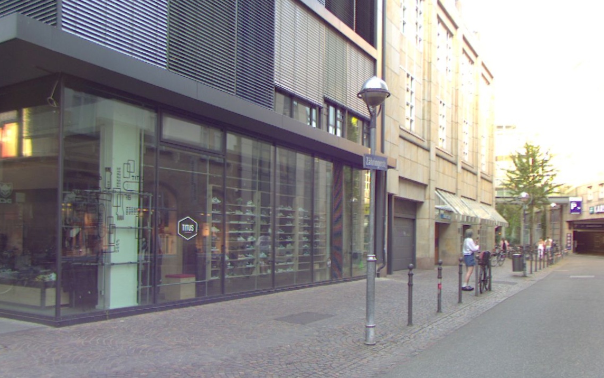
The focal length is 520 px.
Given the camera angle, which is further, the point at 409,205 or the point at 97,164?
the point at 409,205

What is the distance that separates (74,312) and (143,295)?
1.62m

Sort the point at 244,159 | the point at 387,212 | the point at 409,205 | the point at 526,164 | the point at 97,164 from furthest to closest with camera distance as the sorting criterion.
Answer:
the point at 526,164
the point at 244,159
the point at 409,205
the point at 387,212
the point at 97,164

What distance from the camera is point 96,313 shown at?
831cm

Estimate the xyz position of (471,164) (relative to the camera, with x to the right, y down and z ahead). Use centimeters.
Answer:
(1083, -145, 3424)

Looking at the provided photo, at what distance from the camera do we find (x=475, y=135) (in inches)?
1368

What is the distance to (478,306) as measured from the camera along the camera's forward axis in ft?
37.2

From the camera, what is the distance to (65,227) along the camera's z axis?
9.37 meters

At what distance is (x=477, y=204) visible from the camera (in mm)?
32758

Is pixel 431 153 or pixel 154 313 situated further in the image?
pixel 431 153

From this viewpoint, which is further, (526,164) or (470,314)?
(526,164)

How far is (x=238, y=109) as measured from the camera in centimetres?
1095

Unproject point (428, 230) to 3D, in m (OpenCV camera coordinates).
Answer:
(6.08, 1.92, 25.32)

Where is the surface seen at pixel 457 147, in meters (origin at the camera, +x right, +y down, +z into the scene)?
(8.91, -2.27, 30.68)

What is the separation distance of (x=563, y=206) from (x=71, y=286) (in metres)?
53.5

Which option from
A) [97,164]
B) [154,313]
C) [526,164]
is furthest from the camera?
[526,164]

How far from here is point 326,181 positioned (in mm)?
16307

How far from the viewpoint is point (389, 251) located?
21.3m

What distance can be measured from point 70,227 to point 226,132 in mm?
4538

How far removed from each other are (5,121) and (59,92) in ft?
13.7

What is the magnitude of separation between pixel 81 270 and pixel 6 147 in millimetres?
5168

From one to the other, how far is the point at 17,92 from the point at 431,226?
24093 mm

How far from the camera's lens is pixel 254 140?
1300 cm
